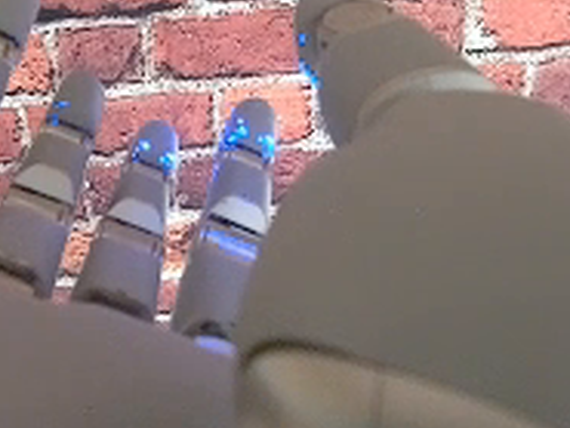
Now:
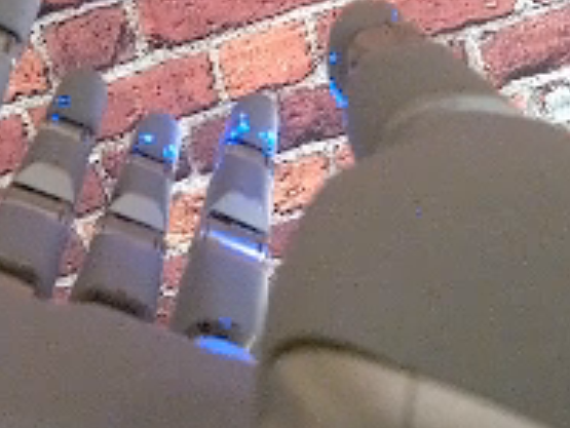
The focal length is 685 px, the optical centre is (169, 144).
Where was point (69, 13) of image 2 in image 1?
[85, 23]
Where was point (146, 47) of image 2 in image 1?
[154, 73]
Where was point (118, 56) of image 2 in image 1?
[125, 75]
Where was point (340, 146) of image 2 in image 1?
hidden
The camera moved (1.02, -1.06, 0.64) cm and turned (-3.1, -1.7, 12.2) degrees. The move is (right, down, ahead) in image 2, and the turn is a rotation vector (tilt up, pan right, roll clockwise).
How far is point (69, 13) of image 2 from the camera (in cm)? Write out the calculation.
Same point in image 1: (85, 23)
Lens distortion: small, but non-square pixels can throw off triangulation
Depth by eye: about 63.1 cm
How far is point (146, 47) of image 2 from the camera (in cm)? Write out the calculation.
Same point in image 1: (154, 73)
Lens distortion: small, but non-square pixels can throw off triangulation
Depth by eye: about 64.5 cm
